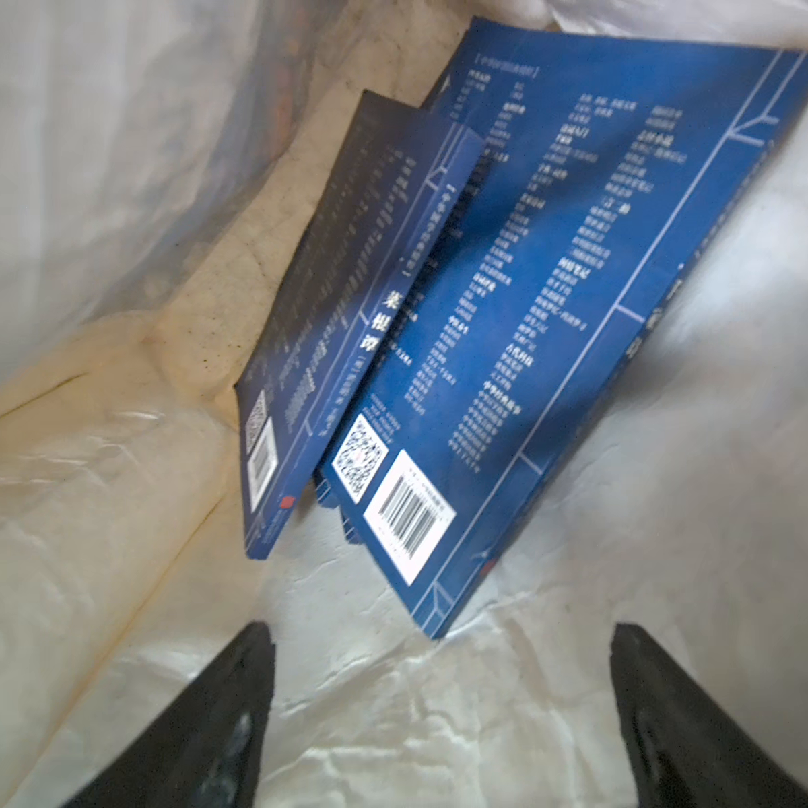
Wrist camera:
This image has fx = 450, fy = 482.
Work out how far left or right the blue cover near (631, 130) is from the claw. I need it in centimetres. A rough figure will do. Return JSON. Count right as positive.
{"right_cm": 6}

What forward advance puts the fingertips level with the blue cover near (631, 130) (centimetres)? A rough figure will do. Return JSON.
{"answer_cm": 11}

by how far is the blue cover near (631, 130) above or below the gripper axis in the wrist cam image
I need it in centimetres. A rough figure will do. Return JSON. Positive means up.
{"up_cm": 9}

